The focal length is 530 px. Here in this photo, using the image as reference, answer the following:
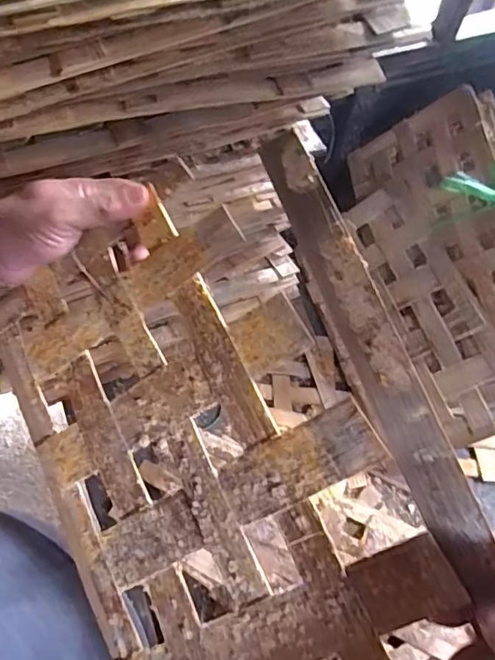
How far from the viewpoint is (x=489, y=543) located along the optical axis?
312 millimetres

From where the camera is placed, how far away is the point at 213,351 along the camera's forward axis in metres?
0.365

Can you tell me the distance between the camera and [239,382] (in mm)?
360

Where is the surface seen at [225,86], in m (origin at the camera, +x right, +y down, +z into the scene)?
(-0.024, -0.226, 0.493)

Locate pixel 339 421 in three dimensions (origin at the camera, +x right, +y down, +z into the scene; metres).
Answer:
(0.052, 0.055, 0.336)

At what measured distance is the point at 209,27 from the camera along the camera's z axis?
0.436m

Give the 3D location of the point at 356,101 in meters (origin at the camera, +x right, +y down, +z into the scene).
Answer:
(0.177, -0.391, 0.948)

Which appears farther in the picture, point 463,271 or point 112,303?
point 463,271

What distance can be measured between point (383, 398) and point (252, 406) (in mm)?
80

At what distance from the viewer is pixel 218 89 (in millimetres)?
493

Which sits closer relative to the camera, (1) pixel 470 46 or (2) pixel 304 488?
(2) pixel 304 488

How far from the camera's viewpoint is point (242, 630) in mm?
343

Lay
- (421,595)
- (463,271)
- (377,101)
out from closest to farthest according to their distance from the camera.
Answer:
1. (421,595)
2. (463,271)
3. (377,101)

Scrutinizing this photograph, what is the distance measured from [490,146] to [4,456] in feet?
4.475

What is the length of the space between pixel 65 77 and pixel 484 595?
1.452ft

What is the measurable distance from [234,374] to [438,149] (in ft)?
2.527

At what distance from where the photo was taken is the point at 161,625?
0.359m

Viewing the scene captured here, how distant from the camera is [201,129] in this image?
528mm

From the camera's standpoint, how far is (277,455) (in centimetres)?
34.7

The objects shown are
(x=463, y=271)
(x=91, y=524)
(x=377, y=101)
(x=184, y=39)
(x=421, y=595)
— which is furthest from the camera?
(x=377, y=101)

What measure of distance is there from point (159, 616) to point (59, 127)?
40.3 cm

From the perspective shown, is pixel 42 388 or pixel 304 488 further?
pixel 42 388

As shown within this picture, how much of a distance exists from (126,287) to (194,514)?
167 millimetres
